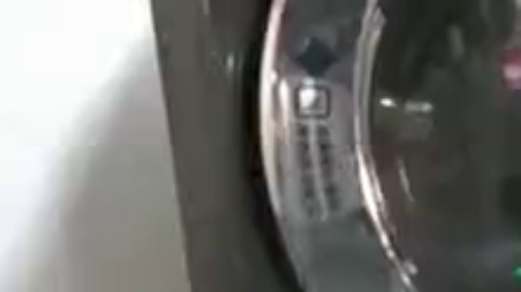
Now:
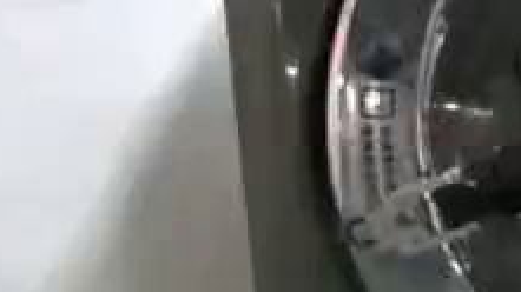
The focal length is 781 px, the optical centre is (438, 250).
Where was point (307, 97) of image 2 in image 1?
[240, 95]
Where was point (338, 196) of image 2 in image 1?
[274, 199]
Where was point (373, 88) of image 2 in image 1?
[307, 86]
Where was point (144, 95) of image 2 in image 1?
[80, 95]
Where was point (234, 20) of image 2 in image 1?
[161, 16]
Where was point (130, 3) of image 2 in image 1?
[61, 0]
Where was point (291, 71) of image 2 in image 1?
[222, 68]
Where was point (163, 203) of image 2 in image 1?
[103, 206]
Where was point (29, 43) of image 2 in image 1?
out of view
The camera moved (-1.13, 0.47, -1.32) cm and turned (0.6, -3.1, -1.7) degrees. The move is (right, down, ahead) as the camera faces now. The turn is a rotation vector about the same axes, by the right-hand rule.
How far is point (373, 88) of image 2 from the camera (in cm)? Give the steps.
Match in image 1: (307, 86)
Lens distortion: small
Corrected for the turn = (307, 86) rotated by (-0.6, 3.1, 1.7) degrees = (355, 93)
Disparity in x = 355 - 373 = -18 px
Pixels from centre = 355 - 438 = -83 px
Depth = (focal length * move right - pixels from centre * move ahead) / disparity = (781 * (-1.13) - (-83) * (-1.32)) / (-18) = (-882.53 - 109.56) / (-18) = -992.09 / (-18) = 55.1 cm
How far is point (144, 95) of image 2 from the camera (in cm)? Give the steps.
Match in image 1: (80, 95)
Lens distortion: small
Corrected for the turn = (80, 95) rotated by (-0.6, 3.1, 1.7) degrees = (135, 97)
Disparity in x = 135 - 144 = -9 px, too small to triangulate
Depth by eye ≈ 123.0 cm
